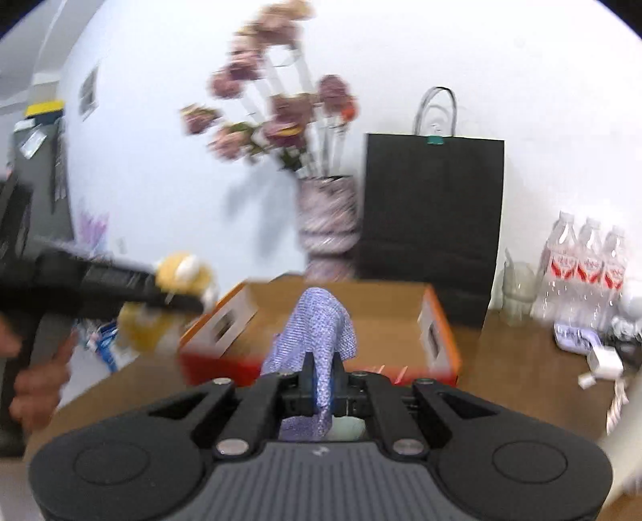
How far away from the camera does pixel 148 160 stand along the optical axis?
3.121ft

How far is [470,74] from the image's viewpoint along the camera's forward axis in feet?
1.29

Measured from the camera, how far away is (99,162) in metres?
1.18

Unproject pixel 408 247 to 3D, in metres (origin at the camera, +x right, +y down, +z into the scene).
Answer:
(0.147, -0.071, 0.492)

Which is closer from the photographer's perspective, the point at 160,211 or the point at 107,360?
the point at 160,211

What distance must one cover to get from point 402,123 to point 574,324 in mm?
515

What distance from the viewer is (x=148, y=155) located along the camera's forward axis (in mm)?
939

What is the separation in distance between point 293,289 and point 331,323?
14.59 inches

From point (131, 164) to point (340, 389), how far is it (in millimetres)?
1366

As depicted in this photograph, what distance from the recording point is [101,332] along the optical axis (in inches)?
52.05

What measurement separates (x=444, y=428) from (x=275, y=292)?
46.1 centimetres

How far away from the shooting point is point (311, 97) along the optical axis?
15.73 inches

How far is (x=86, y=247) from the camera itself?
159.8 cm

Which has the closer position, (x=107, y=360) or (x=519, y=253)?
(x=519, y=253)

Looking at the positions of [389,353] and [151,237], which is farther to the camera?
[151,237]

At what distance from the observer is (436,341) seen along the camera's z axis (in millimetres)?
353

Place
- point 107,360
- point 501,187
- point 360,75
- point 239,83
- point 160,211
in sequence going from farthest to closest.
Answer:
point 107,360, point 160,211, point 360,75, point 239,83, point 501,187

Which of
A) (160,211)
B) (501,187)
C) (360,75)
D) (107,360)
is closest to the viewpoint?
(501,187)

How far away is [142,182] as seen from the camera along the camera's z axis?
1013mm

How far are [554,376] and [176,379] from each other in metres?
0.54

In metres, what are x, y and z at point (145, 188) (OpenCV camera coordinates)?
(-0.726, -0.411, 1.017)

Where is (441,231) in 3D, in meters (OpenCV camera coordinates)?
(0.193, -0.094, 0.451)

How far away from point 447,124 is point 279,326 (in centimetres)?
48.0
